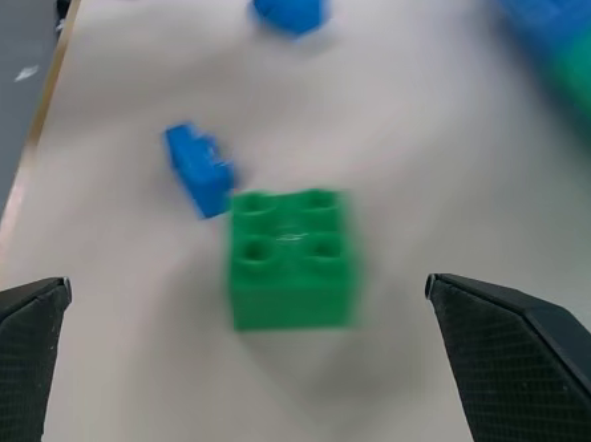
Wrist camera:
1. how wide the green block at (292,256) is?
Just about 3.1 centimeters.
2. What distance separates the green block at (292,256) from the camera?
Somewhere near 13.4 centimeters.
